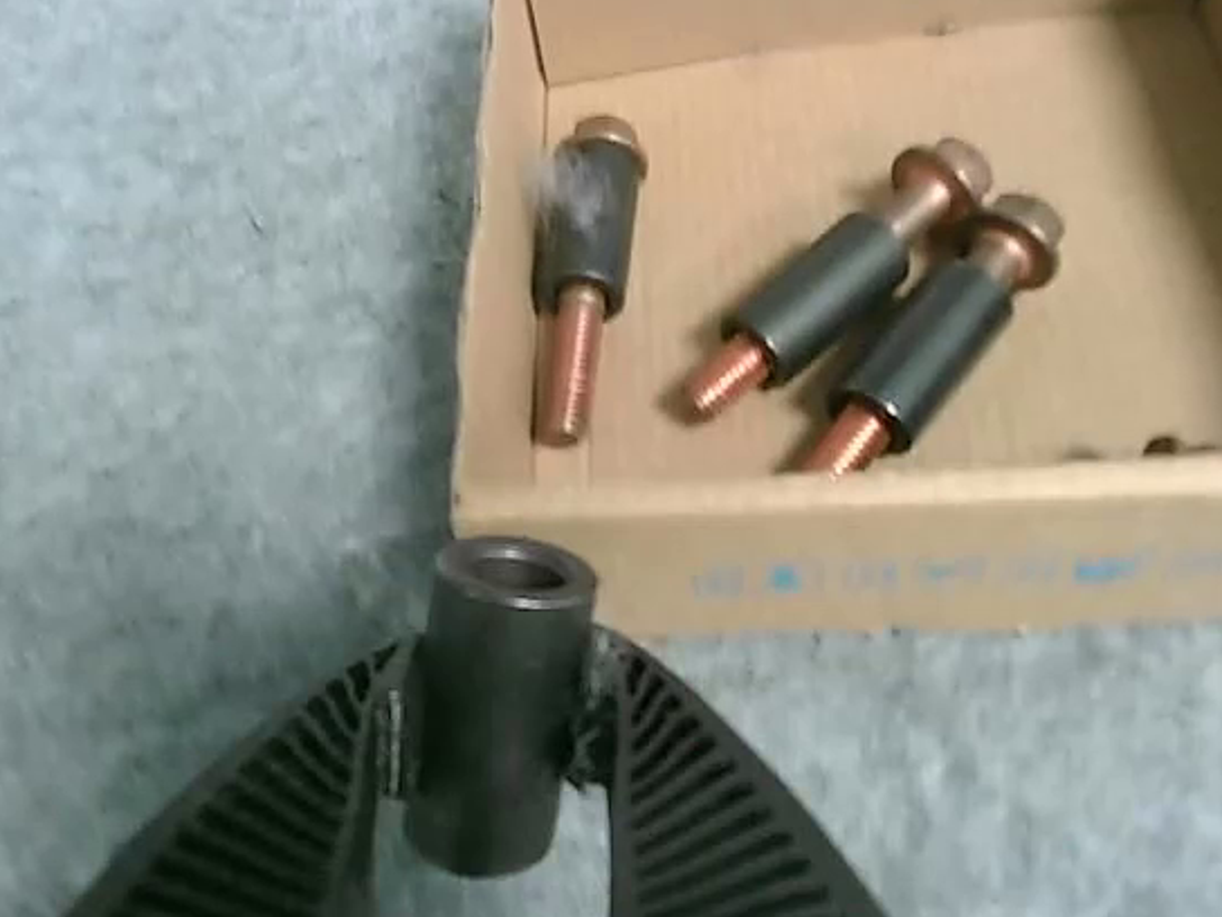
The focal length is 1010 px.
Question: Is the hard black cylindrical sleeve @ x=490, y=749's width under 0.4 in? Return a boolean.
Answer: false

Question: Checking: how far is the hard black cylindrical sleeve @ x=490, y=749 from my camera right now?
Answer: 11.7 cm

